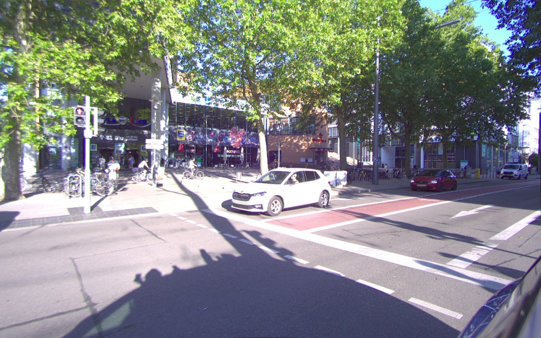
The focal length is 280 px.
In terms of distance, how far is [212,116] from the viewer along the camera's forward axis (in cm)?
4545

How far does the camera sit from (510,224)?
7.09 m

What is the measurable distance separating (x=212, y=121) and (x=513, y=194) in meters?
38.6

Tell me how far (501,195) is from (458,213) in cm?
786

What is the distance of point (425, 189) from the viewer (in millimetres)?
17933

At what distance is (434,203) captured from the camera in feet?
36.7

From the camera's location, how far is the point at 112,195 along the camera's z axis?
1211 centimetres

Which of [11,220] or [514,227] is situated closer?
[514,227]

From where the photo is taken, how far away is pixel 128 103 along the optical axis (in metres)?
42.1

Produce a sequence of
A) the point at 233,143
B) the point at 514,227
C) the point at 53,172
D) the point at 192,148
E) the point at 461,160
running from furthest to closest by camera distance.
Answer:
the point at 461,160
the point at 233,143
the point at 192,148
the point at 53,172
the point at 514,227

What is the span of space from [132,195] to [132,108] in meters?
35.5

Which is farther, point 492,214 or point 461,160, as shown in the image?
point 461,160

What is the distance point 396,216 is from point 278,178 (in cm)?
436

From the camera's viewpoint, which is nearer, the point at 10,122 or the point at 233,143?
the point at 10,122

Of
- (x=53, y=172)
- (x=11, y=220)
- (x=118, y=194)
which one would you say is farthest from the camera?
(x=53, y=172)

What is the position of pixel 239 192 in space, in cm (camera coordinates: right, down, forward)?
(-88, 83, 906)

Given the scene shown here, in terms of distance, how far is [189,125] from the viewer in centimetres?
4323

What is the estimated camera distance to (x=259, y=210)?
336 inches

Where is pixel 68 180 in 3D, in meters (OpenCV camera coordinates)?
(-8.09, 0.57, 11.42)

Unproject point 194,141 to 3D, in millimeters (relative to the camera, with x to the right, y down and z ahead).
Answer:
(-11239, -3574, 43545)

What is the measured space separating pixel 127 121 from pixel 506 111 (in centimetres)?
4493

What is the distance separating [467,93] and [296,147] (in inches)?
1038

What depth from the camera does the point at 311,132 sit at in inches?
2003
